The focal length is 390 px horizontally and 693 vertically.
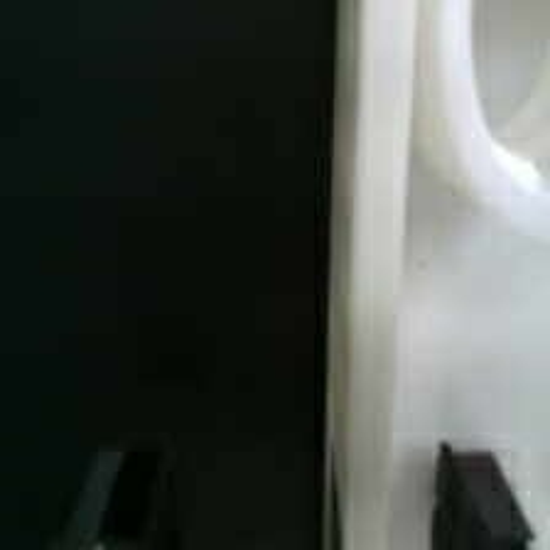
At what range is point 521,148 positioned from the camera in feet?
0.249

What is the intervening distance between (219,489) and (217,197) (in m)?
0.040

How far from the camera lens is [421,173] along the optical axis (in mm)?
77

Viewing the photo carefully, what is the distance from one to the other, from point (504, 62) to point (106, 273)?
0.085 metres

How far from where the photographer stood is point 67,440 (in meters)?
0.094

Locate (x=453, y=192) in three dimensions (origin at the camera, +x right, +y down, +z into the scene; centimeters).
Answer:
(3.5, -0.9, 7.7)

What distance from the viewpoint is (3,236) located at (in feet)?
0.283

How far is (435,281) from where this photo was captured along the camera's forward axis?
0.081 m

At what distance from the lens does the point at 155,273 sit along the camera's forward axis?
0.282ft

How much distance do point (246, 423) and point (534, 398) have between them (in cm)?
6.3

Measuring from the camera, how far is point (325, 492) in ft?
0.302

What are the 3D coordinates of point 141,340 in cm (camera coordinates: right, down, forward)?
(-3.1, 0.9, 8.9)

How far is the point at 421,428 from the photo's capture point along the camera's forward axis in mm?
86

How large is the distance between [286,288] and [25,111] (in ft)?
0.192

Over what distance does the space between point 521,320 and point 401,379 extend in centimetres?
2.5

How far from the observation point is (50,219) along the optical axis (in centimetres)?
8.5

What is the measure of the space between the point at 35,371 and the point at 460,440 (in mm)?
98

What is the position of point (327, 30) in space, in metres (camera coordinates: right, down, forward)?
(0.009, -0.026, 0.075)
